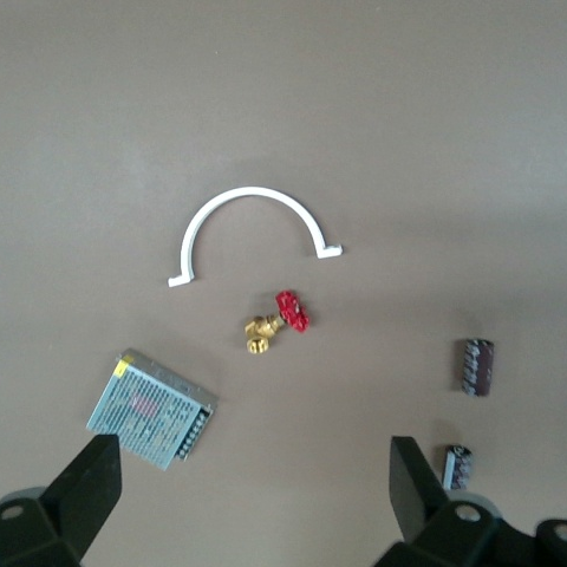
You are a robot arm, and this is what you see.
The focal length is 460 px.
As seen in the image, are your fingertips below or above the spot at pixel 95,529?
above
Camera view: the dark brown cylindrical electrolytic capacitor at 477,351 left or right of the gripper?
right
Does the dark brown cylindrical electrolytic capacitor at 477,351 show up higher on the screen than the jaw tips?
yes
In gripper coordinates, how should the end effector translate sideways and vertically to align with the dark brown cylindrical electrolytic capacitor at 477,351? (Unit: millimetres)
right: 227 mm, then down: 39 mm
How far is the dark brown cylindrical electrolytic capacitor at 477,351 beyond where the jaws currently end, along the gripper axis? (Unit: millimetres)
346 mm
